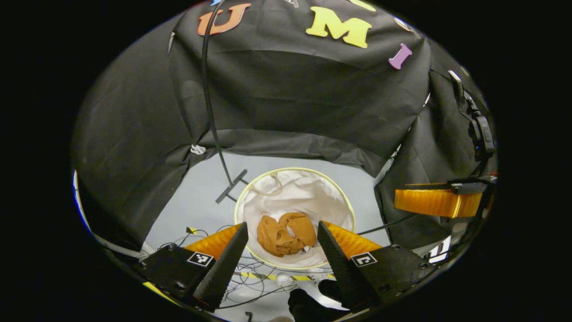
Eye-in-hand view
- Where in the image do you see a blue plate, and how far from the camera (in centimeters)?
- can't see any blue plate
- Tell which is farther away: point column 313, row 79 or point column 359, row 152.
- point column 359, row 152
- Find the grey floor. Give the pixel, then the depth in centimeters.
- column 196, row 187, 90.9 cm
